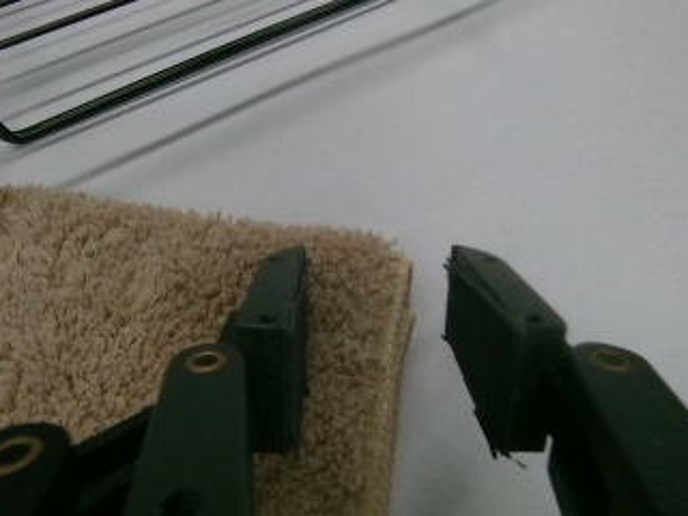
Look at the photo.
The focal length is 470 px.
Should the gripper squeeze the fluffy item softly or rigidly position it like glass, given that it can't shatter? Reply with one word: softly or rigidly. Softly
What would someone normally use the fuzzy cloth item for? It is normally used for drying or wiping things.
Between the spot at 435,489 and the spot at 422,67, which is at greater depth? My answer is the spot at 422,67.
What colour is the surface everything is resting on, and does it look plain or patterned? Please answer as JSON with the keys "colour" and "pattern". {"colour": "white", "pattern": "plain"}
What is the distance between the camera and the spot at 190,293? 11.2cm.
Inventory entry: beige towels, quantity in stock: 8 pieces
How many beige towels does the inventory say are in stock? The inventory lists 8 pieces in stock.
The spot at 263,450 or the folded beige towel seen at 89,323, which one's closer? Looks like the spot at 263,450.
